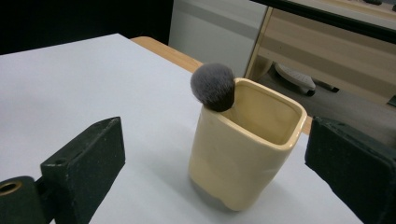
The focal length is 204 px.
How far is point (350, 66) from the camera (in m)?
1.11
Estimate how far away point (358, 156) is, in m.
0.07
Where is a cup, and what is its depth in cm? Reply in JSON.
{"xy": [243, 154], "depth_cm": 16.4}
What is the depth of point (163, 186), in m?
0.23
